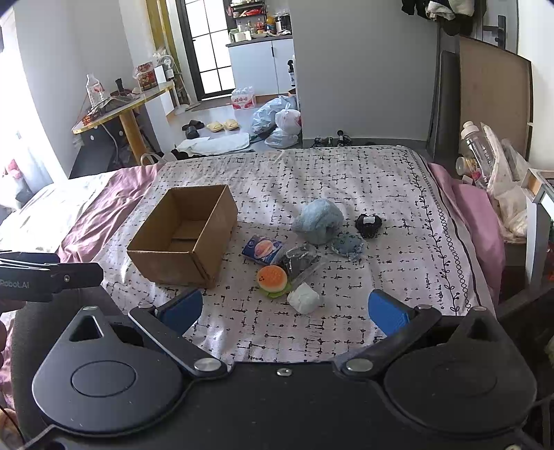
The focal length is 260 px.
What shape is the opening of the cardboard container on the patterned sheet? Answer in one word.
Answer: Rectangular
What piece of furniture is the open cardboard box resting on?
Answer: The open cardboard box is resting on a bed covered with a patterned sheet.
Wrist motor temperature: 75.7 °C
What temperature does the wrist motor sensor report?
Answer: 75.7 °C
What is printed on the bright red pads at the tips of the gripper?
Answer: The pads at the gripper's tips are blue, not red, and no print is visible on them.
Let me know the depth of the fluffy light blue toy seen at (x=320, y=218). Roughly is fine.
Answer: ~46 cm
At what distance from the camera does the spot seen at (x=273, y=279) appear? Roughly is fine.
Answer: ~41 cm
